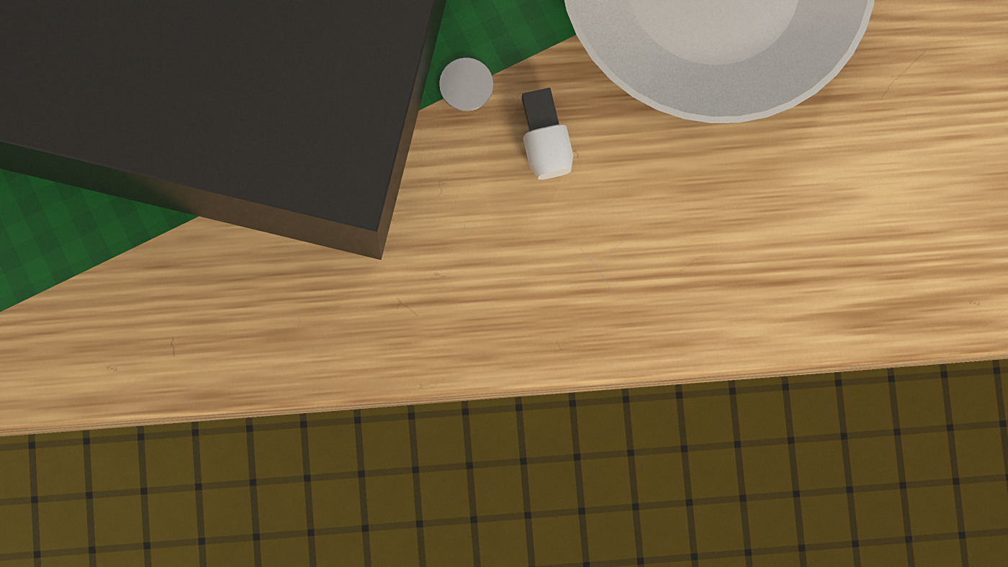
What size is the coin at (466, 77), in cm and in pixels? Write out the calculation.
Physical size ≈ 2.4 cm
Opposite edges: (466, 57), (466, 111)
Apparent size = 111 - 57 = 54 px
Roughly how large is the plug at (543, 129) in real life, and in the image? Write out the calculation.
Physical size ≈ 4.0 cm
Opposite edges: (535, 91), (555, 176)
Apparent size = √((555 - 535)² + (176 - 91)²) = 87 px
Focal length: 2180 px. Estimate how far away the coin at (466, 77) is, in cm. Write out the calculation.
Distance from the camera = focal length × physical size / apparent size = 2180 × 2.4 / 54 = 96.9 cm
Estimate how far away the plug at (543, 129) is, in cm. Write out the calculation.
Distance from the camera = focal length × physical size / apparent size = 2180 × 4.0 / 87 = 100.2 cm
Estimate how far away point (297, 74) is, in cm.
91.0
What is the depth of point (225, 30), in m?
0.912
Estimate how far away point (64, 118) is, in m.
0.904
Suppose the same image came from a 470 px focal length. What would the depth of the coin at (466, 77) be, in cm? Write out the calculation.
Distance from the camera = focal length × physical size / apparent size = 470 × 2.4 / 54 = 20.9 cm
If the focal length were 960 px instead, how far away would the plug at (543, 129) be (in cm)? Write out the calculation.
Distance from the camera = focal length × physical size / apparent size = 960 × 4.0 / 87 = 44.1 cm
